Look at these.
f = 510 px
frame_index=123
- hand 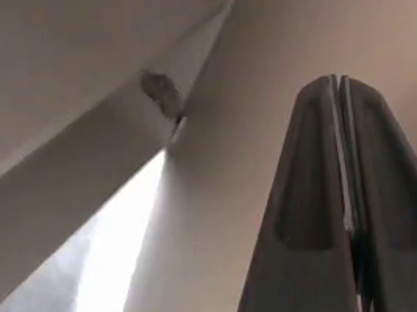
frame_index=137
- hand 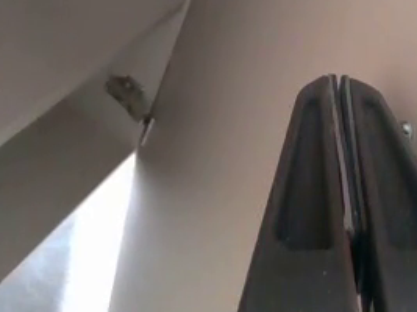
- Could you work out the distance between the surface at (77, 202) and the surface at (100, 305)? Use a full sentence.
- The actual distance between the surface at (77, 202) and the surface at (100, 305) is close to 0.153m.
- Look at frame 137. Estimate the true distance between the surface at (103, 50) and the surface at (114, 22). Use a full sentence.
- As the crow flies, the surface at (103, 50) to the surface at (114, 22) is 0.038m.
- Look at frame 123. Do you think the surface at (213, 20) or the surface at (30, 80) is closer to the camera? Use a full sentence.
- Of the surface at (30, 80) and the surface at (213, 20), the one nearer the lens is the surface at (30, 80).
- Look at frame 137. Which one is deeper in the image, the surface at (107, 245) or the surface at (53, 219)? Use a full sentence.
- When the surface at (53, 219) and the surface at (107, 245) are compared by camera distance, the farther is the surface at (107, 245).
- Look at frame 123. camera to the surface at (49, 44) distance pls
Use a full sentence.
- In camera coordinates, the surface at (49, 44) has a depth of 0.402m.
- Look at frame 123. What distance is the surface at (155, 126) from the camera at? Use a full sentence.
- The surface at (155, 126) sits 0.698m from the camera.
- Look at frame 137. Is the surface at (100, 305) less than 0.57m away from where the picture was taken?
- no
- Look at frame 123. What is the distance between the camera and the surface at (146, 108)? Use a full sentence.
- The z-distance from the camera to the surface at (146, 108) is 0.682m.
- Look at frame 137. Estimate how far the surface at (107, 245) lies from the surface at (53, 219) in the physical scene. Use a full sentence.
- The surface at (53, 219) and the surface at (107, 245) are 0.125m apart.
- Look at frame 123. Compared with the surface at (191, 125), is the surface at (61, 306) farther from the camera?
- yes
